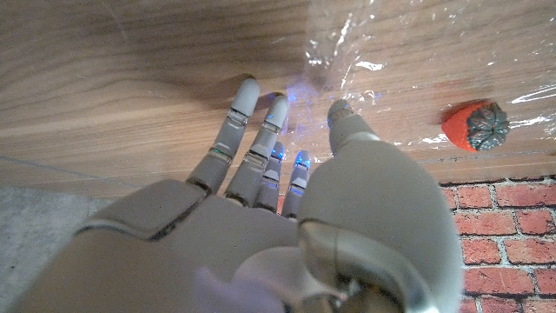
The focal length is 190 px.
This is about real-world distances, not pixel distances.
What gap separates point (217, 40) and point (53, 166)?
372 mm

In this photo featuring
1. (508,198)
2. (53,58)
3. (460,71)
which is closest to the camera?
(53,58)

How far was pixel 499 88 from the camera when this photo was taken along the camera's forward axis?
164 mm

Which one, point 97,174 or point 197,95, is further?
point 97,174

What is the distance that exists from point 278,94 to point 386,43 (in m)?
0.078

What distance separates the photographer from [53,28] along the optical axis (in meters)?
0.101

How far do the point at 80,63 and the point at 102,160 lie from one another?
0.214 metres

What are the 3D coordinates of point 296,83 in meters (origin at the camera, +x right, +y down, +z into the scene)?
(0.011, -0.056, 0.145)

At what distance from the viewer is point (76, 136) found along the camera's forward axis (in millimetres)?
211

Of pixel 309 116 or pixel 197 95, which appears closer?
pixel 197 95

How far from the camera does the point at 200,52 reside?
0.118 metres

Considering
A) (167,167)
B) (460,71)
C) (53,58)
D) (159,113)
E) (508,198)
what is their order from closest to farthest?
(53,58) → (460,71) → (159,113) → (167,167) → (508,198)

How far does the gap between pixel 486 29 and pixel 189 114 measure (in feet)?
0.710

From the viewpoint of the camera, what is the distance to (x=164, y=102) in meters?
0.161

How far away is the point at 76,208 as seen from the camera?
49.7 centimetres

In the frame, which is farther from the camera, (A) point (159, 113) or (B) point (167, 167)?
(B) point (167, 167)

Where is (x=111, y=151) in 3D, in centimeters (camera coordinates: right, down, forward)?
(-22.2, -1.4, 25.2)

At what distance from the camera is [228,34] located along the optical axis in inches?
4.24

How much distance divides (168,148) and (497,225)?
0.835 metres

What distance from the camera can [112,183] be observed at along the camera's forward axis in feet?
1.351

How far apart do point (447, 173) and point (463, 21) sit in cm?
48.7

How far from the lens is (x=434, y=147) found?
0.964 feet

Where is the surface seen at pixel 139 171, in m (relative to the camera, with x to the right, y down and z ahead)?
(-0.253, 0.014, 0.343)
